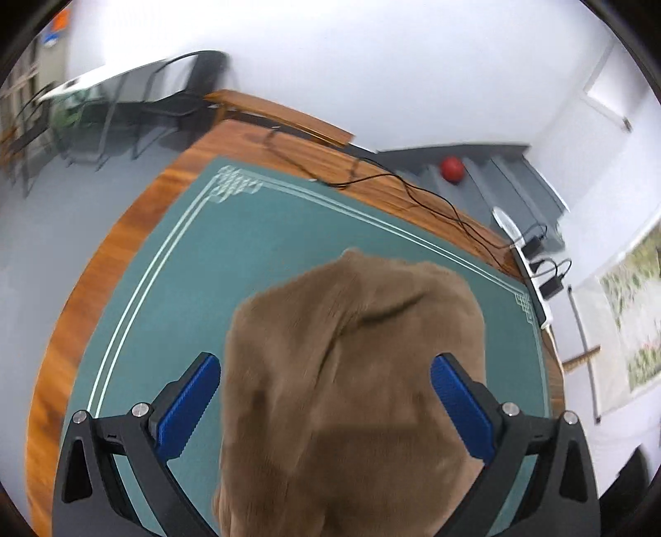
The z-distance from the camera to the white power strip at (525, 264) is 57.2 cm.
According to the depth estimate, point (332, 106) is 148.3 cm from the camera.
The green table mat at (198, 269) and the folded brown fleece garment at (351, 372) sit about 20.5 cm from each other.
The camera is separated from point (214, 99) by 123.0 cm.
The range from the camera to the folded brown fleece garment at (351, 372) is 19.4 cm.
